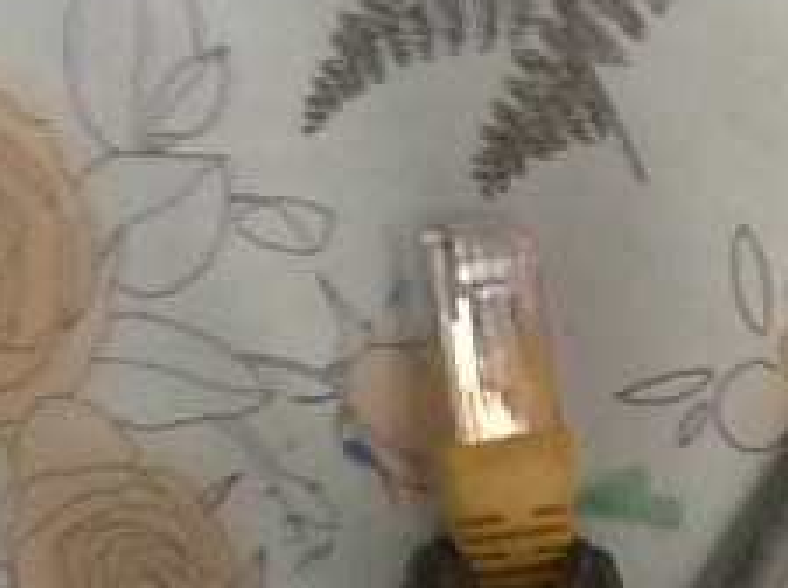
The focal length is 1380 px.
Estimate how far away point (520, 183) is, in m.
0.142
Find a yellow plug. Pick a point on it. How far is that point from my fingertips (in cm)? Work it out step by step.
Where the fingertips would meet: at (527, 584), depth: about 14.9 cm
Yellow plug: at (506, 463), depth: about 13.7 cm
Ahead = object depth - fingertip depth = 13.7 - 14.9 = -1.2 cm
Right of the fingertips: about -0.2 cm
Down from the fingertips: about -1.4 cm
Straight-line distance = sqrt(ahead^2 + right^2 + down^2) = sqrt((-1.2)^2 + (-0.2)^2 + (-1.4)^2) = 1.9 cm
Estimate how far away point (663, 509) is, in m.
0.150
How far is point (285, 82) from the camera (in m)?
0.141
